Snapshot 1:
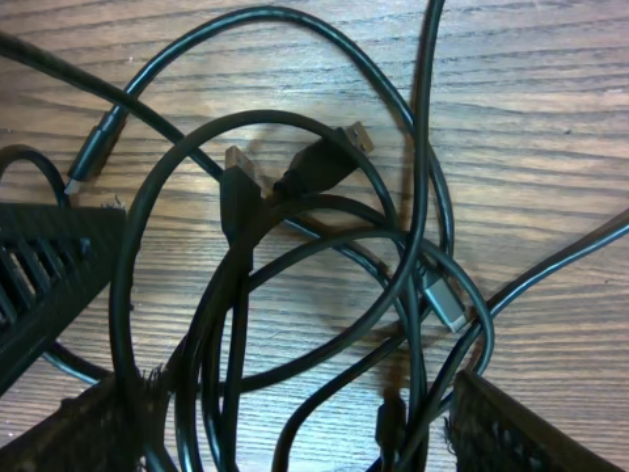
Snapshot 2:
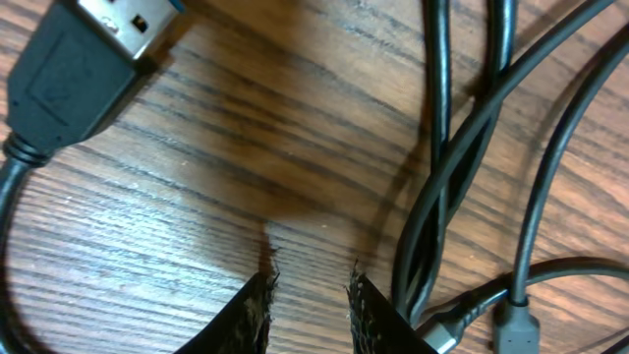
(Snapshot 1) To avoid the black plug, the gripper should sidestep right.
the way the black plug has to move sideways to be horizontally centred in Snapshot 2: left.
